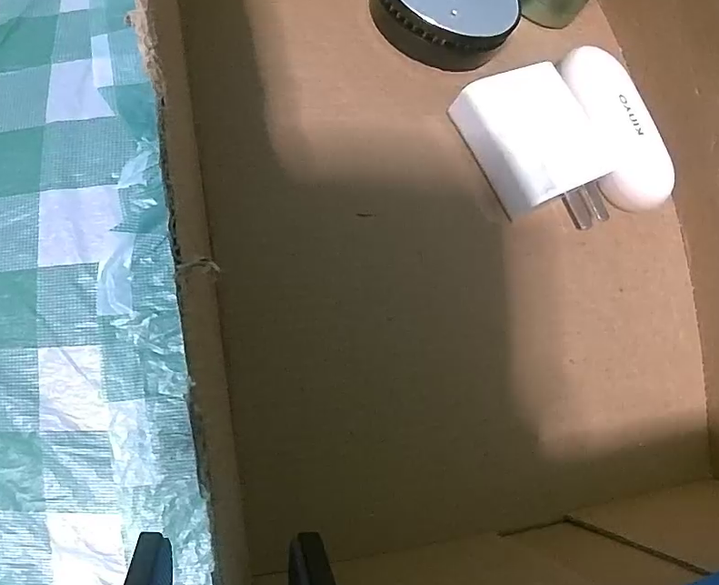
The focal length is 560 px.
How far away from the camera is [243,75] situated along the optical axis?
207mm

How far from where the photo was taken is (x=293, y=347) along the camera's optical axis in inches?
7.50

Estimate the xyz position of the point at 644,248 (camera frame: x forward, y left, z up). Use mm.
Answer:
(236, -134, 26)

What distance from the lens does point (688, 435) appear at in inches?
8.92

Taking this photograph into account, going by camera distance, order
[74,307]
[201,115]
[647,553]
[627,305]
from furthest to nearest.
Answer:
[627,305], [201,115], [74,307], [647,553]

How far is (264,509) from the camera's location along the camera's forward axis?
17.7 centimetres

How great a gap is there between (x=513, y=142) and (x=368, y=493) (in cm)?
13.7

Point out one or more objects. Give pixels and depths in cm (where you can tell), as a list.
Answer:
- cardboard box (200, 337)
- white oval case (620, 126): 21.7 cm
- white plug adapter (528, 141): 19.8 cm

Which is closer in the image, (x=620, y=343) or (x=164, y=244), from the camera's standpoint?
(x=164, y=244)

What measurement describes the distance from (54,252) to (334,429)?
119 millimetres

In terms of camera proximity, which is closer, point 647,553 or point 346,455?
point 647,553

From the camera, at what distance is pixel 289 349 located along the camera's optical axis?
0.190 metres

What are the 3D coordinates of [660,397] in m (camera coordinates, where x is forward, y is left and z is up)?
(0.225, -0.140, -0.039)

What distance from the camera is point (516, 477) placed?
0.661 feet

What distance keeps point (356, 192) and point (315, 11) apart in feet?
0.287

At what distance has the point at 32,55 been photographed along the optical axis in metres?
0.193

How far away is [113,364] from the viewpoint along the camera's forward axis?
0.580ft

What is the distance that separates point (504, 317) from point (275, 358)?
89 millimetres
